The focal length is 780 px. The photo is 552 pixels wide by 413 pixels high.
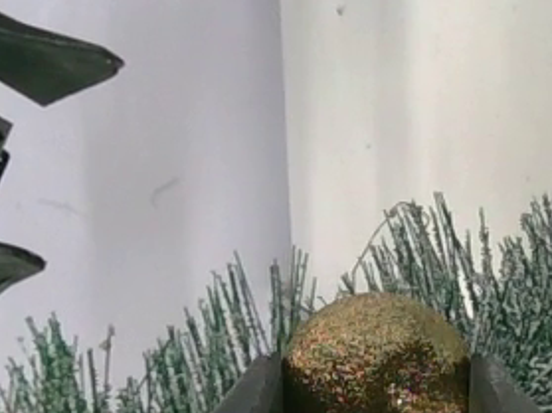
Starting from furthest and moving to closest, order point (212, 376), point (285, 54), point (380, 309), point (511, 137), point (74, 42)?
point (285, 54)
point (511, 137)
point (74, 42)
point (212, 376)
point (380, 309)

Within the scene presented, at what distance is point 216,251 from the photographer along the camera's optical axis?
0.825m

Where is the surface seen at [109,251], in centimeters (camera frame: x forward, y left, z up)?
(79.4, 16.1, -4.7)

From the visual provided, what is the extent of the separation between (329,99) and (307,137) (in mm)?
67

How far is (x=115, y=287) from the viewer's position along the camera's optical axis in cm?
80.0

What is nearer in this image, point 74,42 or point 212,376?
point 212,376

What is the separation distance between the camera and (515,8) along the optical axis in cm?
40.0

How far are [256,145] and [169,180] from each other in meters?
0.096

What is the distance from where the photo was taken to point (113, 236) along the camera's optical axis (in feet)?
2.602

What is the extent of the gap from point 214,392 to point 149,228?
2.056 feet

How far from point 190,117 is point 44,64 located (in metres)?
0.440

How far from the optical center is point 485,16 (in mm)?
428

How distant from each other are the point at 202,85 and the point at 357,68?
235 millimetres

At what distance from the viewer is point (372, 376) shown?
132mm

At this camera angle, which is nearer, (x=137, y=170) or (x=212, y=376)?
(x=212, y=376)

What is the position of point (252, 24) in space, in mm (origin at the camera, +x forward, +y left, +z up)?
(801, 21, 179)

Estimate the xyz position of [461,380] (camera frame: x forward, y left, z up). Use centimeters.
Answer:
(13.6, -3.4, -3.2)

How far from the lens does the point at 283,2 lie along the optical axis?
759 millimetres

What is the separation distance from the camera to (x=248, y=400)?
0.117 m

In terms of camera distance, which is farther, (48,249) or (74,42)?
(48,249)

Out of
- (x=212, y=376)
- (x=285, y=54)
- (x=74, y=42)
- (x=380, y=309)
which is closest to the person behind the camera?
(x=380, y=309)

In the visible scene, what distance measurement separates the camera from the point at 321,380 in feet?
0.443

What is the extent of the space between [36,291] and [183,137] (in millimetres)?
205
